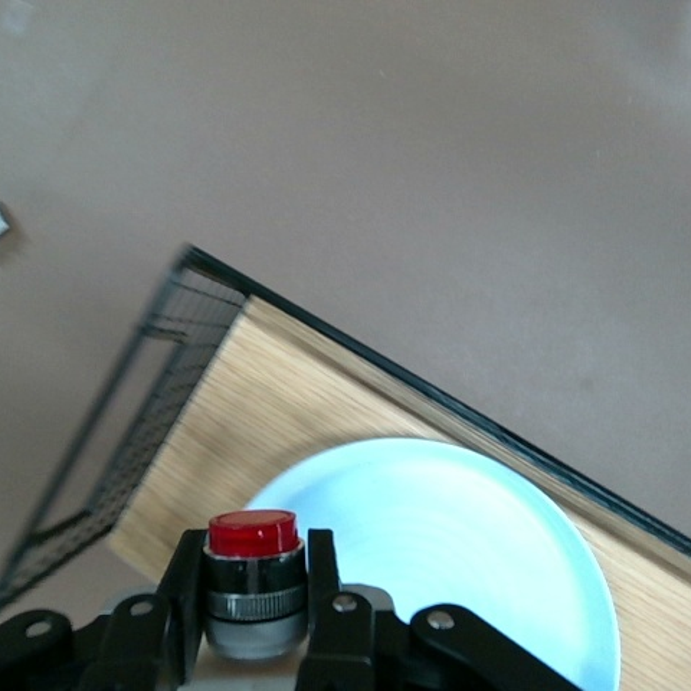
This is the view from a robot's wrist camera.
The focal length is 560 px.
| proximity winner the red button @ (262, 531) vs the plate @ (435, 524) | The red button |
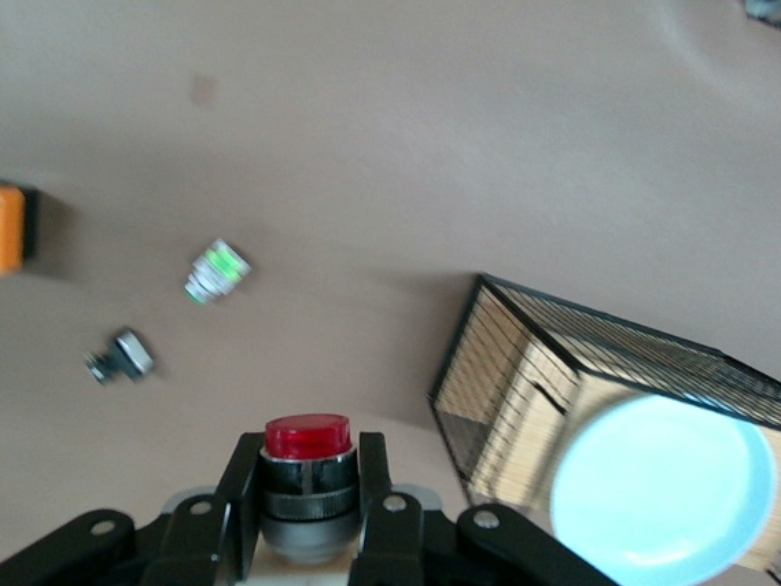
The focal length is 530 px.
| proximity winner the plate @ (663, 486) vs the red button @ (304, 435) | The red button |
